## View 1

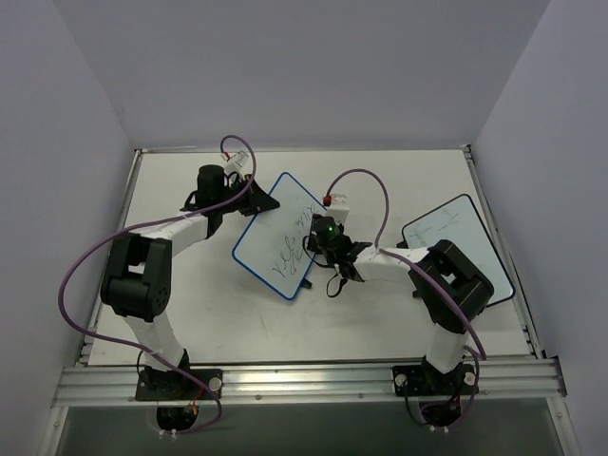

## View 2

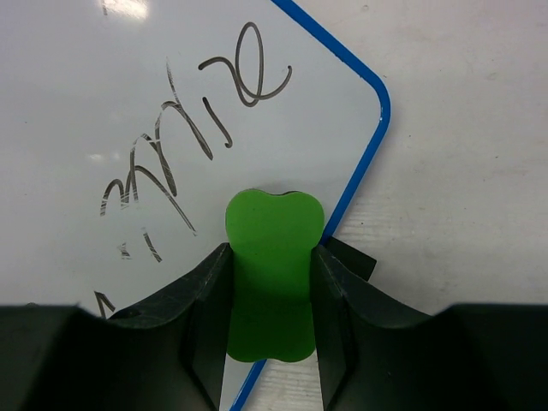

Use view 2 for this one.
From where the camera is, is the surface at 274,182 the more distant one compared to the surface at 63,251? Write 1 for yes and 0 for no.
1
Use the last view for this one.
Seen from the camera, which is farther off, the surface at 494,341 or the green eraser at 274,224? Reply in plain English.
The green eraser at 274,224, it's more distant.
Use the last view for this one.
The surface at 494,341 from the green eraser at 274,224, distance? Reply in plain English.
I get 4.2 inches.
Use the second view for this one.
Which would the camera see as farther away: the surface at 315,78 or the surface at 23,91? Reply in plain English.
The surface at 315,78.
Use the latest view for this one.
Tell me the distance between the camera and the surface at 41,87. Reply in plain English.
About 4.7 inches.
